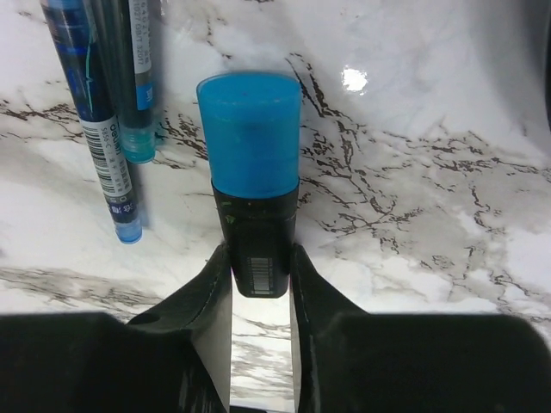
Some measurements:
From the viewpoint of this photo, the surface at (294, 63) is 88 millimeters away.
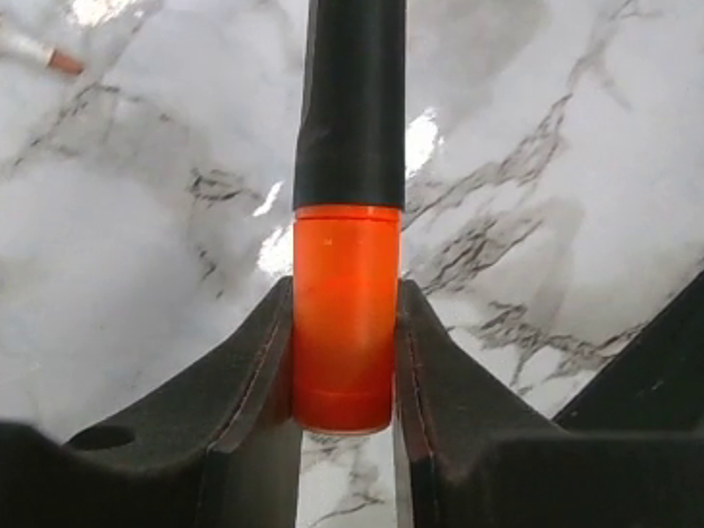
From the viewpoint of this photo, the surface at (608, 22) is 236 millimeters away.
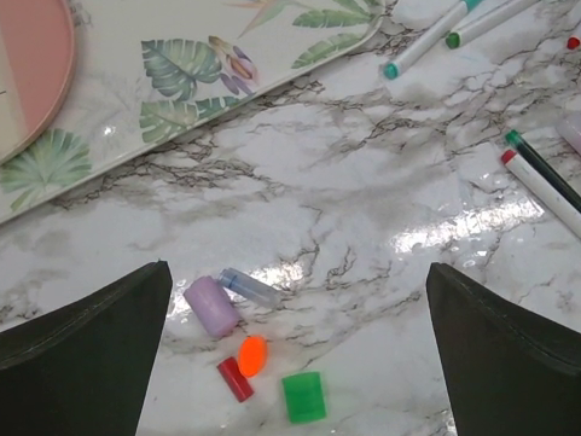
From the viewpoint of this photo, the surface at (542, 366) is 73 millimeters away.
